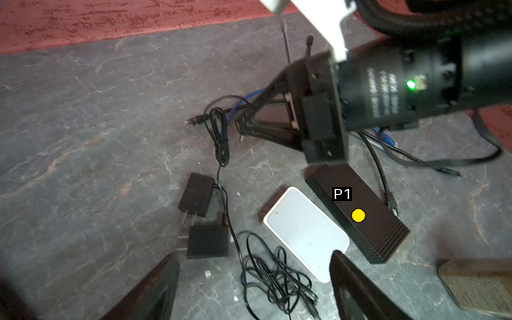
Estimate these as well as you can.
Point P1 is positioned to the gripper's right.
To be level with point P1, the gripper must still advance 0.132 m.
